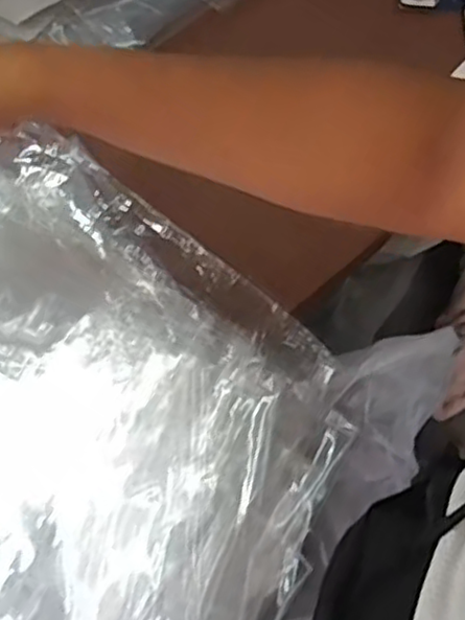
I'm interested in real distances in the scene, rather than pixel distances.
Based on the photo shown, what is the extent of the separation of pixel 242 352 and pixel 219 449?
7.1 centimetres

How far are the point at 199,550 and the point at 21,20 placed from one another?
44.8 centimetres

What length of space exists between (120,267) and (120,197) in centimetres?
6.2

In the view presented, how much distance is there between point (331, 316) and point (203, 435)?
0.360 metres

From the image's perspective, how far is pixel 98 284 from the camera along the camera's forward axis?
1.698 feet

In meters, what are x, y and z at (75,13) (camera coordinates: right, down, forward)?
(-0.139, -0.263, 0.586)

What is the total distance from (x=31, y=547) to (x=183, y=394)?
5.22 inches

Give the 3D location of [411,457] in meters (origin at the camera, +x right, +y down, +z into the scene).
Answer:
(0.132, 0.107, 0.531)

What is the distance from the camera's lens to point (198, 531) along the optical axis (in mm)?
454

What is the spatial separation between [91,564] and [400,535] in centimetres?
18.7

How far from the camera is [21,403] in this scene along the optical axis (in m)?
0.496

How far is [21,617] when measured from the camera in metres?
0.437

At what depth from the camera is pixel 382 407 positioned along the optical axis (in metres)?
0.537

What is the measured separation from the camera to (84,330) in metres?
0.508

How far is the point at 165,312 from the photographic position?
511 millimetres

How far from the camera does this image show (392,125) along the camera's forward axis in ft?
1.047

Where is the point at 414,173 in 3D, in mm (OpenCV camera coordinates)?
(86, -66, 326)

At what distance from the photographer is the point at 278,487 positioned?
499 mm
